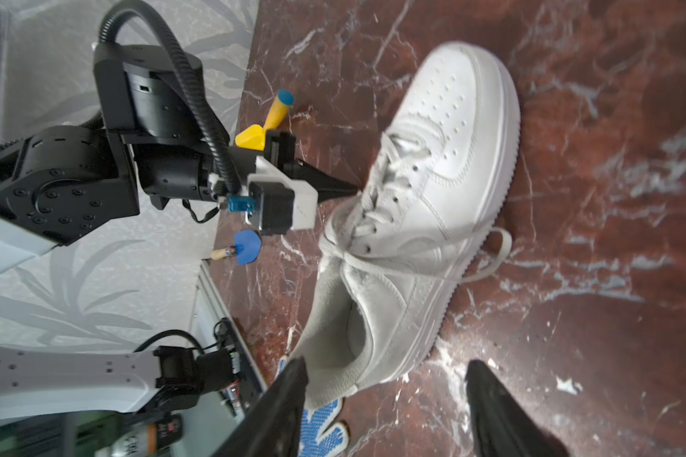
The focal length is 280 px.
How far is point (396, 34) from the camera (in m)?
0.32
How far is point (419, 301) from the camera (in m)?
0.20
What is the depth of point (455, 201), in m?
0.20
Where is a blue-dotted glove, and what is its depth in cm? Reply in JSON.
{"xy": [324, 438], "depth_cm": 35.2}
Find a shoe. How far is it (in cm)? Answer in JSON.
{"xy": [404, 236], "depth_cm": 19.5}
